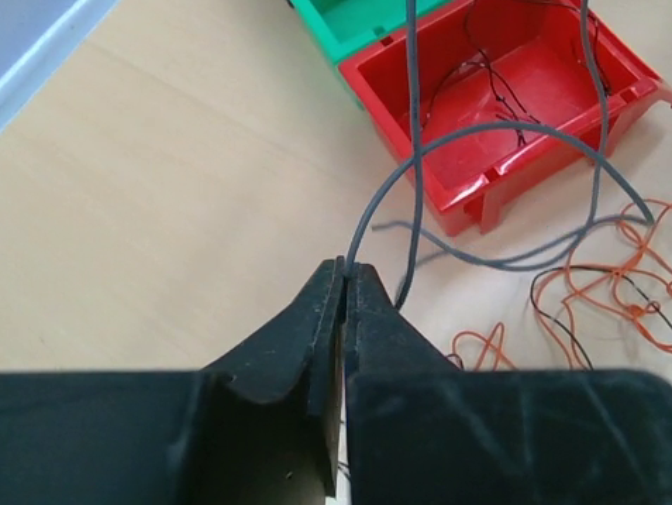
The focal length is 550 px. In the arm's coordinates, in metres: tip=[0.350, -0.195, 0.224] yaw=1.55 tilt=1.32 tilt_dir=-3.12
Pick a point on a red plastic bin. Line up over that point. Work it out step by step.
Red plastic bin: pixel (527, 37)
Going straight down, the gripper lands at: (422, 377)
Gap right in the picture: about 0.090 m
Gap up in the picture: about 0.239 m
Picture right, in the arm's axes = (cos(yaw), sin(yaw)) = (cos(1.55), sin(1.55)) = (0.021, 1.000)
Picture up, in the arm's axes = (-sin(yaw), cos(yaw)) = (-1.000, 0.021)
Move = gap right * picture right + gap up * picture up = 0.090 * (0.021, 1.000) + 0.239 * (-1.000, 0.021) = (-0.237, 0.095) m
Target = tip + move = (0.350, -0.195) + (-0.237, 0.095) = (0.113, -0.100) m
Length of the move = sqrt((-0.237)^2 + 0.095^2) = 0.255 m
Already lined up (within 0.02 m)? 0.255 >= 0.02, so no
